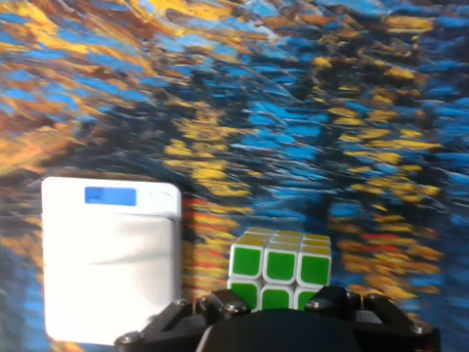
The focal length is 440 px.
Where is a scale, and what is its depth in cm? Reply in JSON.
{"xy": [111, 219], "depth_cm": 33.3}
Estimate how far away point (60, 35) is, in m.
0.335
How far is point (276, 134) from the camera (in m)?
0.325
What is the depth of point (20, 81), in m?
0.342
